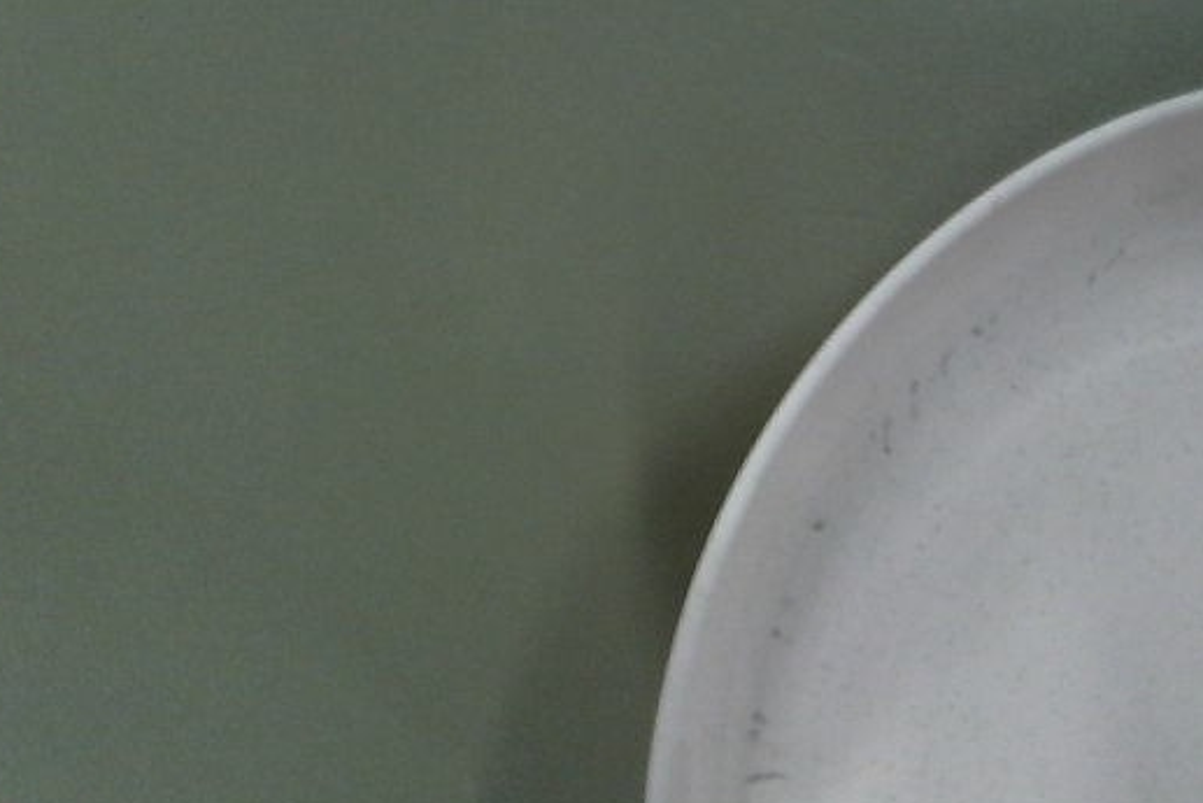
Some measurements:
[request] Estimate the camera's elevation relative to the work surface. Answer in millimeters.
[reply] 181 mm.
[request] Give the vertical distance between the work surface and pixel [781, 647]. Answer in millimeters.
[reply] 15 mm.
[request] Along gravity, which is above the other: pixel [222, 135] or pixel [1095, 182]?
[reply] Pixel [1095, 182].
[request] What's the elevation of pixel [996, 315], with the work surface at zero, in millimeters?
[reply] 18 mm.
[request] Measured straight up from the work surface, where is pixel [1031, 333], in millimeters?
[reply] 15 mm.
